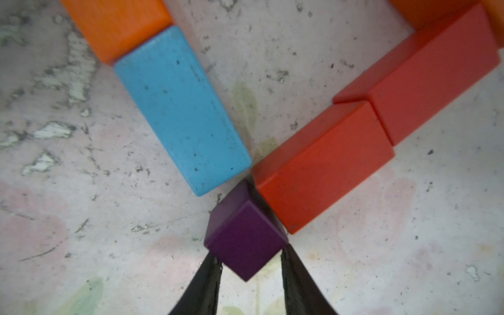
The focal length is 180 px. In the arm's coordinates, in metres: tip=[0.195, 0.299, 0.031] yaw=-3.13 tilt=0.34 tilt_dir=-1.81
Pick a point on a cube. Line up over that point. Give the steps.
Cube: pixel (245, 234)
Spot straight below the gripper: (250, 255)
Gap right in the picture ≈ -0.004 m
Gap up in the picture ≈ 0.018 m
Picture right, in the arm's axes = (cos(yaw), sin(yaw)) = (cos(-3.13), sin(-3.13)) = (-1.000, -0.012)
Picture up, in the arm's axes = (-sin(yaw), cos(yaw)) = (0.012, -1.000)
Move = gap right × picture right + gap up × picture up = -0.004 × (-1.000, -0.012) + 0.018 × (0.012, -1.000) = (0.004, -0.018) m
New position = tip + move = (0.195, 0.299) + (0.004, -0.018) = (0.199, 0.281) m
Length of the move = √(0.004² + (-0.018)²) = 0.018 m
Lined up before moving (within 0.02 m)? 0.018 < 0.02, so yes
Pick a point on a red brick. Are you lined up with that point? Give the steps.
Red brick: pixel (322, 169)
Spot straight below the gripper: (250, 255)
Gap right in the picture ≈ 0.031 m
Gap up in the picture ≈ 0.047 m
Picture right, in the arm's axes = (cos(yaw), sin(yaw)) = (cos(-3.13), sin(-3.13)) = (-1.000, -0.012)
Picture up, in the arm's axes = (-sin(yaw), cos(yaw)) = (0.012, -1.000)
Move = gap right × picture right + gap up × picture up = 0.031 × (-1.000, -0.012) + 0.047 × (0.012, -1.000) = (-0.030, -0.047) m
New position = tip + move = (0.195, 0.299) + (-0.030, -0.047) = (0.165, 0.252) m
Length of the move = √((-0.030)² + (-0.047)²) = 0.056 m
Lined up (within 0.02 m)? 0.056 ≥ 0.02, so no
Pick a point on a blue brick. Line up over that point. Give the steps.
Blue brick: pixel (179, 109)
Spot straight below the gripper: (250, 255)
Gap right in the picture ≈ -0.029 m
Gap up in the picture ≈ 0.069 m
Picture right, in the arm's axes = (cos(yaw), sin(yaw)) = (cos(-3.13), sin(-3.13)) = (-1.000, -0.012)
Picture up, in the arm's axes = (-sin(yaw), cos(yaw)) = (0.012, -1.000)
Move = gap right × picture right + gap up × picture up = -0.029 × (-1.000, -0.012) + 0.069 × (0.012, -1.000) = (0.030, -0.069) m
New position = tip + move = (0.195, 0.299) + (0.030, -0.069) = (0.225, 0.230) m
Length of the move = √(0.030² + (-0.069)²) = 0.075 m
Lined up before moving (within 0.02 m)? 0.075 ≥ 0.02, so no
